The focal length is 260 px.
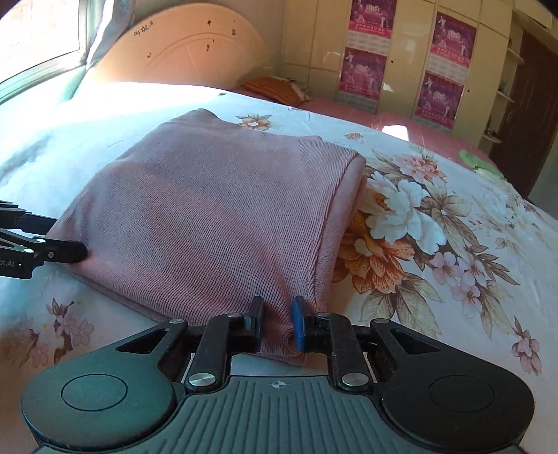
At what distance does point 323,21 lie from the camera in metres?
1.627

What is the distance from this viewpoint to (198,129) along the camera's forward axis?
0.894 ft

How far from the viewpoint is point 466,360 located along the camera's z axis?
56 mm

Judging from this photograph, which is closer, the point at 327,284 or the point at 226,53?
the point at 327,284

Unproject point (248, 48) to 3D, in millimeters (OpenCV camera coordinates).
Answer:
(-220, -1336, 1428)

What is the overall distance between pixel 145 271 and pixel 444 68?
249.2 centimetres

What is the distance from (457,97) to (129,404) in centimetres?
257.4

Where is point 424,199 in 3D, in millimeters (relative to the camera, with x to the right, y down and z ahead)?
(176, -52, 282)

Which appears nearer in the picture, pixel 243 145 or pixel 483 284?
pixel 483 284

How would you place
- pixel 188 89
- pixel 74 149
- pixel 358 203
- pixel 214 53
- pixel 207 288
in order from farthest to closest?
pixel 214 53 > pixel 188 89 > pixel 74 149 > pixel 358 203 > pixel 207 288

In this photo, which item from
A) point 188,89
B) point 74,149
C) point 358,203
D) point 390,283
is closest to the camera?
point 390,283

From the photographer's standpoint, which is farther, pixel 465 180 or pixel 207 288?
pixel 465 180

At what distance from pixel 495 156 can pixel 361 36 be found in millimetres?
1872

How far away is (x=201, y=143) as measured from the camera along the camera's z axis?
0.251 metres

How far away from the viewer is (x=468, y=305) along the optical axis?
17.6 cm

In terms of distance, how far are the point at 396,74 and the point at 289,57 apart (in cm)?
96.2

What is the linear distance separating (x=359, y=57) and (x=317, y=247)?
7.693ft

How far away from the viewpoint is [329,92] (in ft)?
6.810

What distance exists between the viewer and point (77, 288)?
0.502 ft

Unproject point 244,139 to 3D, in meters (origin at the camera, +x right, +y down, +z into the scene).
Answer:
(-0.041, -0.116, 0.278)

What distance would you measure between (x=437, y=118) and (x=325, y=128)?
2.144m

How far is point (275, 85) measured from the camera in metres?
1.473

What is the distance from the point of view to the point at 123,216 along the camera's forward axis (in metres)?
0.176
